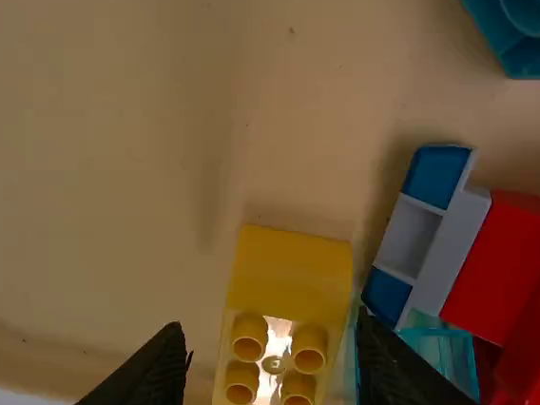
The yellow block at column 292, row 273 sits 0.098 metres from the camera.
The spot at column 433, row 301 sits 0.092 metres from the camera.
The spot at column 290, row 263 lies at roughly 0.099 metres from the camera.
